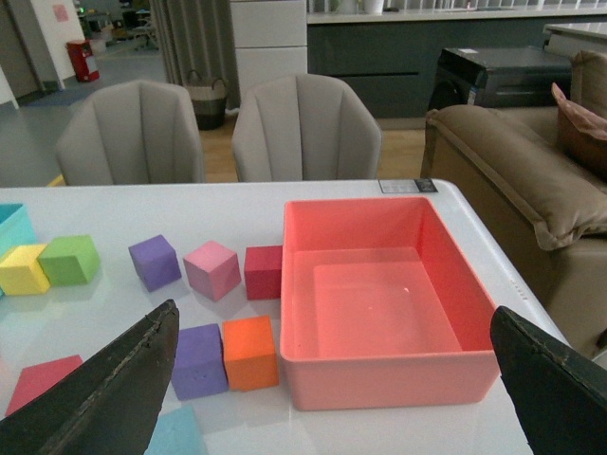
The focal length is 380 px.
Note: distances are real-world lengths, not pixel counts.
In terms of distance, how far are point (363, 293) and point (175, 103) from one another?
0.90 meters

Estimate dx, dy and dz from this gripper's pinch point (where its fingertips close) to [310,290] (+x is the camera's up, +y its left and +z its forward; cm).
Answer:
(-6.8, -0.2, 48.9)

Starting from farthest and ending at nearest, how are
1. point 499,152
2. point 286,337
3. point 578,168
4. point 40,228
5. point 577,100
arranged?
1. point 577,100
2. point 499,152
3. point 578,168
4. point 40,228
5. point 286,337

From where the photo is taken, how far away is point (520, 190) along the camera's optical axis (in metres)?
1.06

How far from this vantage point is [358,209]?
635 mm

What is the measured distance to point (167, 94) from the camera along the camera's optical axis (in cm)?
115.5

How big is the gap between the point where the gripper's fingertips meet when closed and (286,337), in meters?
0.33

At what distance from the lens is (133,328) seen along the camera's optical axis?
0.09 metres

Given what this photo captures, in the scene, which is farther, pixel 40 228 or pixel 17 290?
pixel 40 228

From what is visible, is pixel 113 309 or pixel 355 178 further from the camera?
pixel 355 178

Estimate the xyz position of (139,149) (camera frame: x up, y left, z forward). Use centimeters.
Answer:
(27.4, 54.2, 124.3)

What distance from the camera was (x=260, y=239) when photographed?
0.72 m

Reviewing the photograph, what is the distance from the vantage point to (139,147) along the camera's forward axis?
1.24 metres

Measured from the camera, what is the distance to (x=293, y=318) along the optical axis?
53.9cm

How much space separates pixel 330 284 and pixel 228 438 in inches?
10.62

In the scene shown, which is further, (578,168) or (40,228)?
(578,168)

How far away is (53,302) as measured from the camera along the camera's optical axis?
58.3cm

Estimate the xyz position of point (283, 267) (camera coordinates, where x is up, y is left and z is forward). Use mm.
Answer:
(-45, 26, 480)

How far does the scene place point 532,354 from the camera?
83 millimetres

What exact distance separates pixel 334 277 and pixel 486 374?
0.909 ft

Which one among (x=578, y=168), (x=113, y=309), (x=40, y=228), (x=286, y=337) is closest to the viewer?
(x=286, y=337)

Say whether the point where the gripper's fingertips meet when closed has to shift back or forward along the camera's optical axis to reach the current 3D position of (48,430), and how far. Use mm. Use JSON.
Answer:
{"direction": "back", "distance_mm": 42}

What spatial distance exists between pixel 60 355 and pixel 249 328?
271 millimetres

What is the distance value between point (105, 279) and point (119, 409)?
0.63 metres

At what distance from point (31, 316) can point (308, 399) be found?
44.5 centimetres

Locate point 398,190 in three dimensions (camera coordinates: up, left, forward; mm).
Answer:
(99, -222, 885)

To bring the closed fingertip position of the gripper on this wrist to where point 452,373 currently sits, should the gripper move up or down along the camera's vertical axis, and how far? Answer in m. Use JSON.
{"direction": "down", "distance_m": 0.122}
